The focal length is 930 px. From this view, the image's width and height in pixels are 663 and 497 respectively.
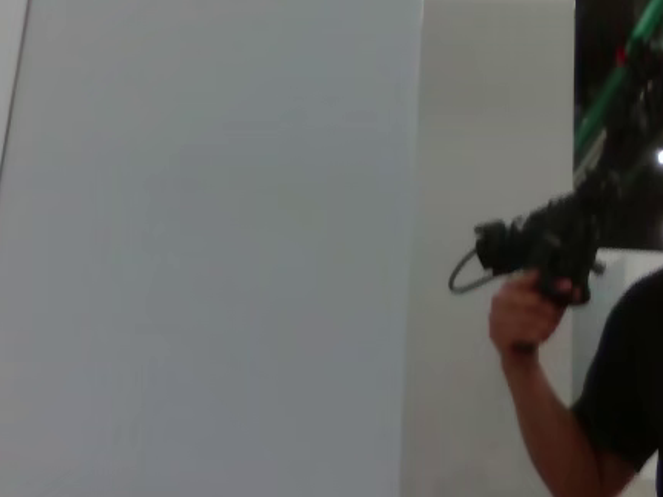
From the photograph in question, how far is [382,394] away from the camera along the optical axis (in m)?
0.762

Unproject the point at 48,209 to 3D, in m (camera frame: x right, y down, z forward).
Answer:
(-0.247, -0.034, 0.802)

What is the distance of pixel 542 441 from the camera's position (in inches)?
44.22

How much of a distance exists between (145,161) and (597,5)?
357.4cm

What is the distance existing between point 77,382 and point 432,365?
34.13 inches

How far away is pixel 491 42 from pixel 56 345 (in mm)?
1186

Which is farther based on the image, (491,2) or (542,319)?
(491,2)

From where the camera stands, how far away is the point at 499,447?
4.912 ft

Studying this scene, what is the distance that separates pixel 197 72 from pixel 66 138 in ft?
0.435

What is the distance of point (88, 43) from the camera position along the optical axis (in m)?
0.858

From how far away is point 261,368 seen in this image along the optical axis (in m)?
0.764

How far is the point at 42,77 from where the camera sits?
845 millimetres

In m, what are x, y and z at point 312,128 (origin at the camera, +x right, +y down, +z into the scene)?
(-0.017, -0.108, 0.834)

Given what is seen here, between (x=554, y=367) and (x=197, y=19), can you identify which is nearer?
(x=197, y=19)

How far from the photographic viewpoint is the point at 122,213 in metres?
0.802

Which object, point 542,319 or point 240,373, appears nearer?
point 240,373

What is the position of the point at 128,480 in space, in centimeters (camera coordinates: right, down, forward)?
(-16.1, 18.4, 73.3)

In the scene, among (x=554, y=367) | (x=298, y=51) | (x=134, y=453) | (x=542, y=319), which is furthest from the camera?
(x=554, y=367)

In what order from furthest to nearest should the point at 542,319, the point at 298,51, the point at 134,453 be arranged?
the point at 542,319, the point at 298,51, the point at 134,453

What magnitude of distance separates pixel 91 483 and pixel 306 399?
18.2 cm

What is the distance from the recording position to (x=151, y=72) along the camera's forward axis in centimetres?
84.8

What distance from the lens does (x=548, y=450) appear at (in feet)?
3.685

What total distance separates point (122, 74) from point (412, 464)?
87.0cm
